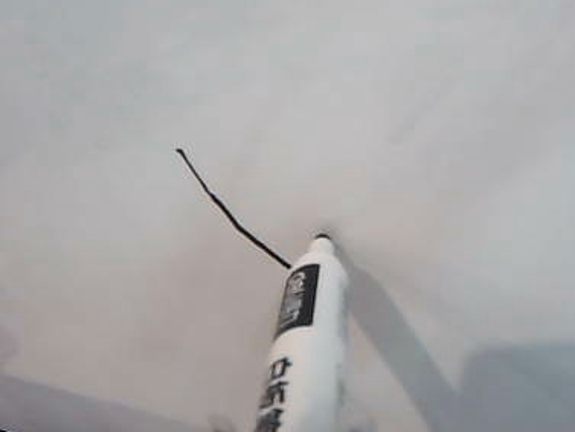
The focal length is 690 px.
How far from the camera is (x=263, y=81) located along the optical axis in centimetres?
17.3

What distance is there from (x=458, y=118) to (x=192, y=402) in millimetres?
213

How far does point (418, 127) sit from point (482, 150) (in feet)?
0.051

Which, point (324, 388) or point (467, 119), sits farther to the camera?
point (467, 119)

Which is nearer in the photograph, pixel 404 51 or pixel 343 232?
pixel 404 51

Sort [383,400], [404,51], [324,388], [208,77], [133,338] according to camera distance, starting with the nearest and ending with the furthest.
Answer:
[324,388]
[404,51]
[208,77]
[383,400]
[133,338]

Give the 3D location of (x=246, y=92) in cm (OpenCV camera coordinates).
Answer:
(-1.1, -3.2, 17.8)

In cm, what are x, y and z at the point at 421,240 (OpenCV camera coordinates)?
(3.4, 0.6, 17.6)

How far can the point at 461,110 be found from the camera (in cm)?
14.5

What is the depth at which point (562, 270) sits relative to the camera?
0.517 feet

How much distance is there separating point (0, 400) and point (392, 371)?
1.044ft

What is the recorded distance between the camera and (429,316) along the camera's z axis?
7.64 inches

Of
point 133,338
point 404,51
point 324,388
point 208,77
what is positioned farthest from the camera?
point 133,338

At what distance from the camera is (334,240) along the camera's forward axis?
0.641 feet

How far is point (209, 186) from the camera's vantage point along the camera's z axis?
21.2cm

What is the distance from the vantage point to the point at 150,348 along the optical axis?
0.999 feet

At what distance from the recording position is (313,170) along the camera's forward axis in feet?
0.598

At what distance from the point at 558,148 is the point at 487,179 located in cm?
1.9

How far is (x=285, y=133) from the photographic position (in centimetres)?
17.9

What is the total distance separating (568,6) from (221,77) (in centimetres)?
9.0

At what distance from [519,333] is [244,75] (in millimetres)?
97

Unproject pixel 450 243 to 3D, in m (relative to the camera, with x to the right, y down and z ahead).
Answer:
(0.041, 0.007, 0.171)
